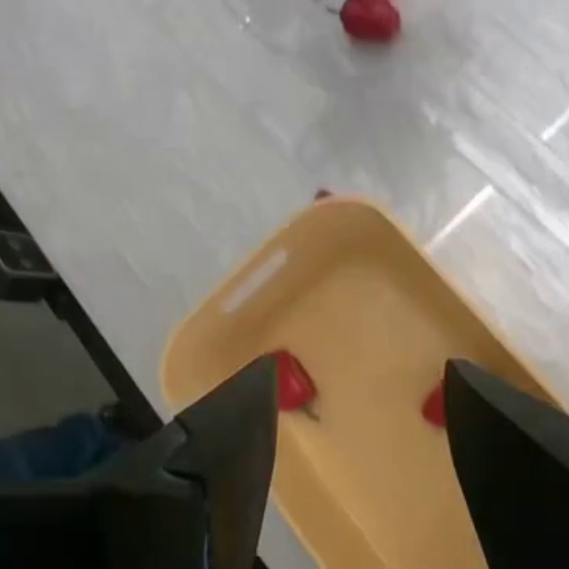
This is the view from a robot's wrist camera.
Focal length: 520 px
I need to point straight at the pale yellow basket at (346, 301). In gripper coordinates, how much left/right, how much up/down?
right: 0.008 meters; down: 0.064 meters

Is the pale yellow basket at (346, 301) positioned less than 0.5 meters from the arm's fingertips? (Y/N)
Y

